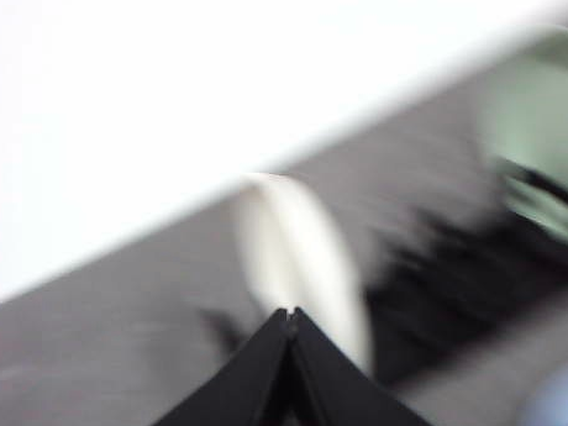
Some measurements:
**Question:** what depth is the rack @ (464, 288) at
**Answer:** 532 millimeters

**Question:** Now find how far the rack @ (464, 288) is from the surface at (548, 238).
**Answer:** 106 millimeters

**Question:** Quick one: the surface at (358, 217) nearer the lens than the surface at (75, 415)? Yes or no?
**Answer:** no

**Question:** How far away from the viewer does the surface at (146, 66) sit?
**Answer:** 713 millimeters

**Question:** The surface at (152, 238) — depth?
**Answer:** 800 millimeters

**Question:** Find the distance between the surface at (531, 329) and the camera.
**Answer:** 495 millimeters

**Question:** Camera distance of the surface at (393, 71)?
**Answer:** 828 millimeters

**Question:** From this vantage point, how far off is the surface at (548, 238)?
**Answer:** 559 millimeters

